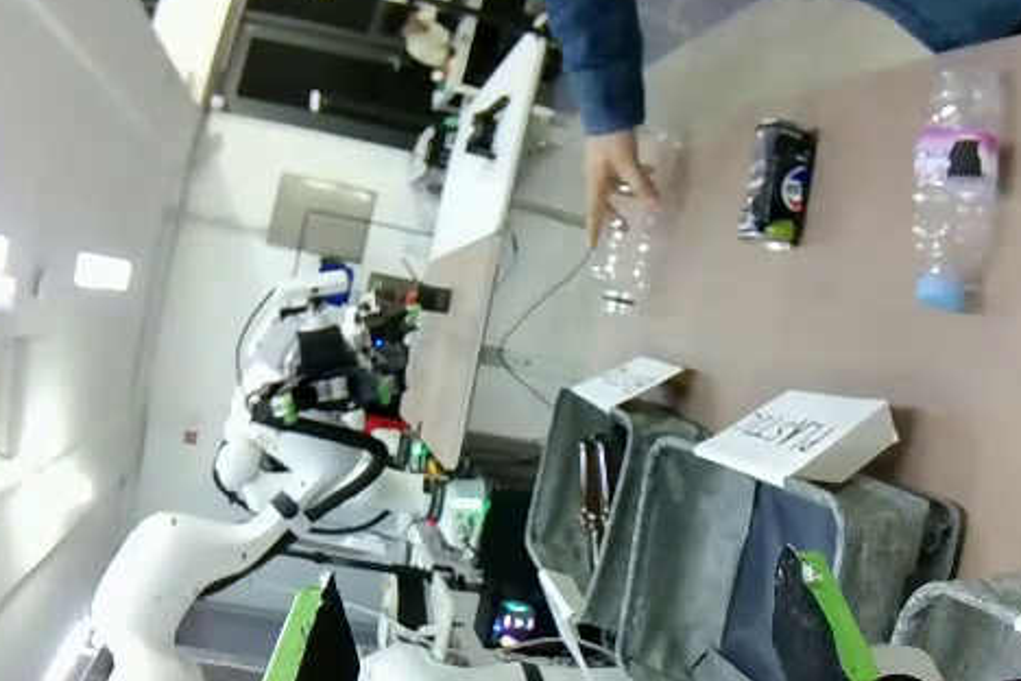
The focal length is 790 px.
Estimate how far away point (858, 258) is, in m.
0.58
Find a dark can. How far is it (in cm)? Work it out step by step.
Location: (779, 184)
Opposite edges: (748, 179), (811, 191)
Span in pixels = sqrt((811 - 748)**2 + (191 - 179)**2) = 64 px
Actual span ~ 5.7 cm
Depth = focal length * actual span / span in pixels = 790 * 5.7 / 64 = 70.4 cm
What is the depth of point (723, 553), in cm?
68.0
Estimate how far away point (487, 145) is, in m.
1.85
